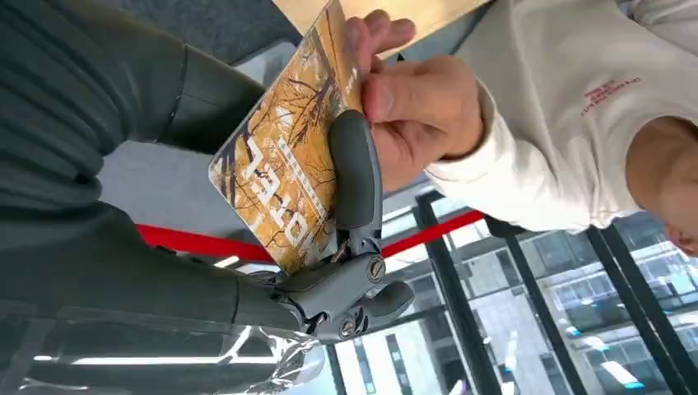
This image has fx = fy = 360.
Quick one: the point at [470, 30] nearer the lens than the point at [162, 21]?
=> yes
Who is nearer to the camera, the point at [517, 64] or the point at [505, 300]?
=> the point at [517, 64]
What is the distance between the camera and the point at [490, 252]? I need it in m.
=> ~2.89 m
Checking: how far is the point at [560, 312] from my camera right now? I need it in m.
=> ~2.60 m
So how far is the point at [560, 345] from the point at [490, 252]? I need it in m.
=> ~0.80 m
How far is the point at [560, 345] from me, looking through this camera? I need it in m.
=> ~2.55 m
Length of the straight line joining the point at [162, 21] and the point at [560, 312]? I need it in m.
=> ~2.96 m
